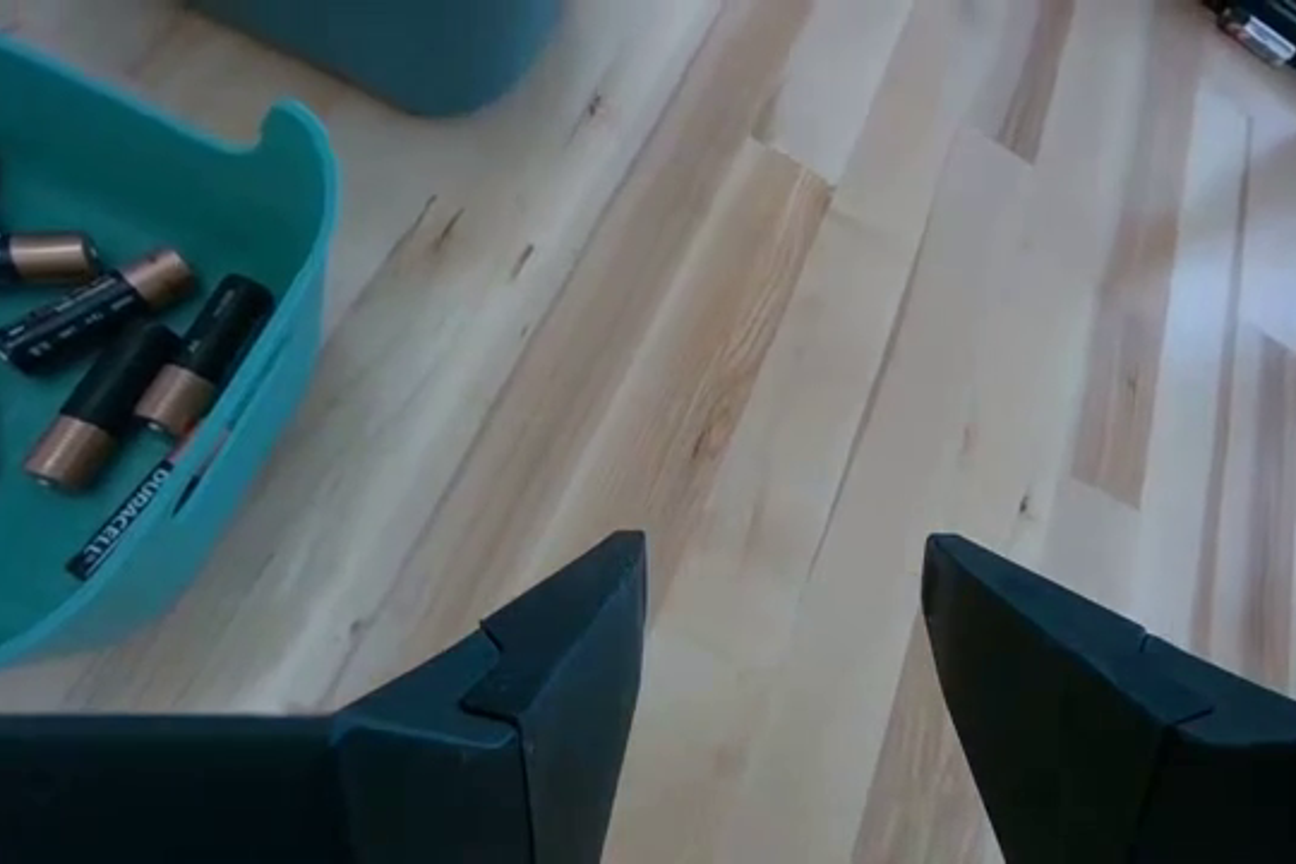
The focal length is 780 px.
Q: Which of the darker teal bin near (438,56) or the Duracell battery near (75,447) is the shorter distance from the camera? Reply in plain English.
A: Depth-wise, of the darker teal bin near (438,56) and the Duracell battery near (75,447), the nearer is the Duracell battery.
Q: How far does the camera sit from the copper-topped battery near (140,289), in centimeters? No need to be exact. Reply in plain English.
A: The copper-topped battery near (140,289) is at a depth of 21 cm.
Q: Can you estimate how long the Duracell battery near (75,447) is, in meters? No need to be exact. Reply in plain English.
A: The length of the Duracell battery near (75,447) is about 0.05 m.
